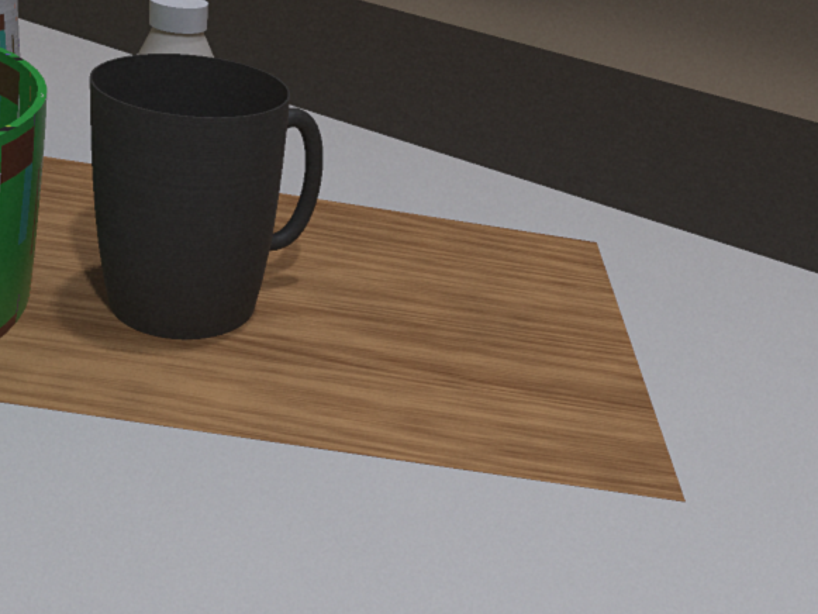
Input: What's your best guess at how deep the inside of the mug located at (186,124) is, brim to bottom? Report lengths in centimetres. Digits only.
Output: 11.6
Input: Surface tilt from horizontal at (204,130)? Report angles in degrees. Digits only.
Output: 90
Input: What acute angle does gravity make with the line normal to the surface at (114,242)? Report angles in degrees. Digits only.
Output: 85
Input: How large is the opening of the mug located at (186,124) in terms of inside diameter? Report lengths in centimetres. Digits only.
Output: 9.0
